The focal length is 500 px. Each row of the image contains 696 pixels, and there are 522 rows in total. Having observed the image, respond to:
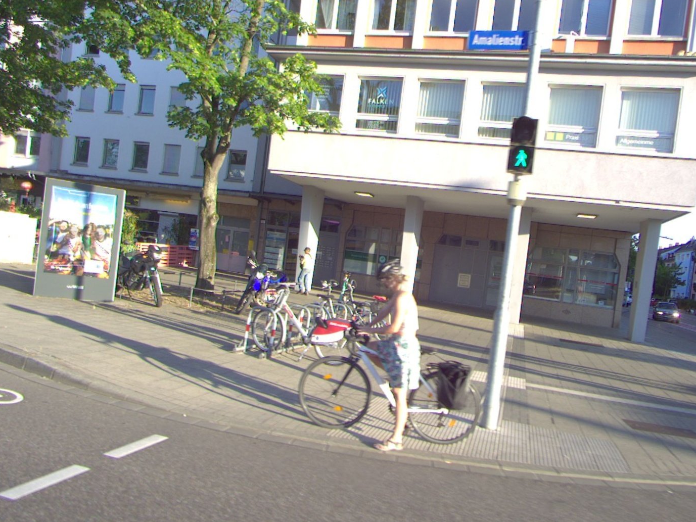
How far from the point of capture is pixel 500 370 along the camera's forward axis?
5.14 m

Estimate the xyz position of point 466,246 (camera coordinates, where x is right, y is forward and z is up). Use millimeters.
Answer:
(5332, 21945, 637)

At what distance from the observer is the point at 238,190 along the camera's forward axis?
26.2 metres

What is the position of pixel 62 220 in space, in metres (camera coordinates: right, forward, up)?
(-5.78, 10.94, 0.80)

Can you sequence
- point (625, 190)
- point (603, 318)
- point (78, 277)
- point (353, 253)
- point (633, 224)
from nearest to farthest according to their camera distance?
point (78, 277) → point (625, 190) → point (633, 224) → point (603, 318) → point (353, 253)

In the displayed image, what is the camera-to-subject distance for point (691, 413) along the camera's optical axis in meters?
6.90

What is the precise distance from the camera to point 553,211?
17143 millimetres

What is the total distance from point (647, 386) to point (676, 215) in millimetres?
7894

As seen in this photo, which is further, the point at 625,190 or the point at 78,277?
the point at 625,190

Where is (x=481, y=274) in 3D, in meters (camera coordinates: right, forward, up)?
(5.97, 21.67, -0.56)

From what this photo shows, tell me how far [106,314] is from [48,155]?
25.3 metres

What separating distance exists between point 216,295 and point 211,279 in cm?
72

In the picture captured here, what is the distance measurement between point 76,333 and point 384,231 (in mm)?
18076

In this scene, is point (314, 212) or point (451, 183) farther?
point (314, 212)

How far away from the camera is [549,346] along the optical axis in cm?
1279

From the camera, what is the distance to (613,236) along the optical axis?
19950 mm

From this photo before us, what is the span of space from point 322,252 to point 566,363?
1549 centimetres

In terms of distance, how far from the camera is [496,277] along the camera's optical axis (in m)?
21.5

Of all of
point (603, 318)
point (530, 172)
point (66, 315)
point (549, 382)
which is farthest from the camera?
point (603, 318)

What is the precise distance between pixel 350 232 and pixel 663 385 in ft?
55.1

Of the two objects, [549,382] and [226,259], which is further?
[226,259]

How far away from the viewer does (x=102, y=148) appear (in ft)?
95.7

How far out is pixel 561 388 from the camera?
7.74m
